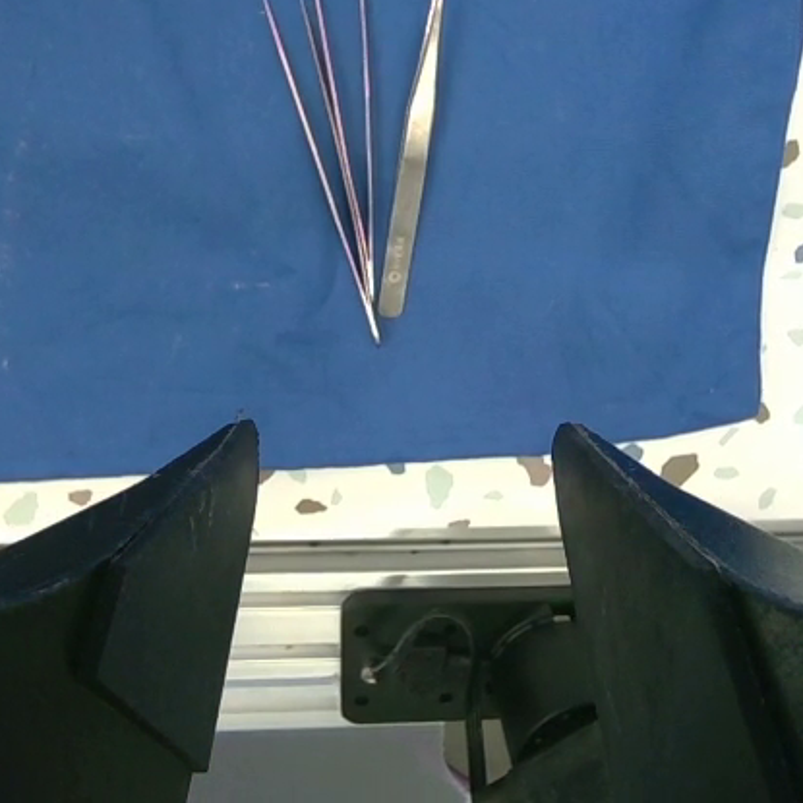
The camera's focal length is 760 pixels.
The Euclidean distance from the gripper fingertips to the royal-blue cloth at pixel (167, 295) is 17.5 cm.
